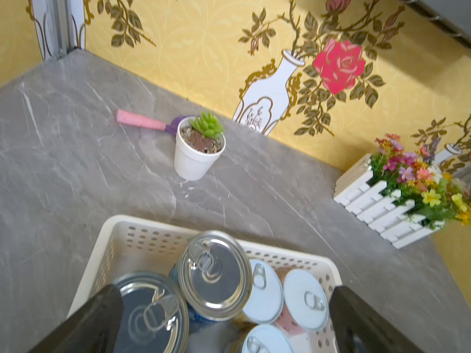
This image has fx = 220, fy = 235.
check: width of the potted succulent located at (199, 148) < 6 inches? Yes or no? yes
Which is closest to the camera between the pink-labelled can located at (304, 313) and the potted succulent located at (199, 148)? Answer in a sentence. Between the pink-labelled can located at (304, 313) and the potted succulent located at (199, 148), the one that comes first in depth is the pink-labelled can.
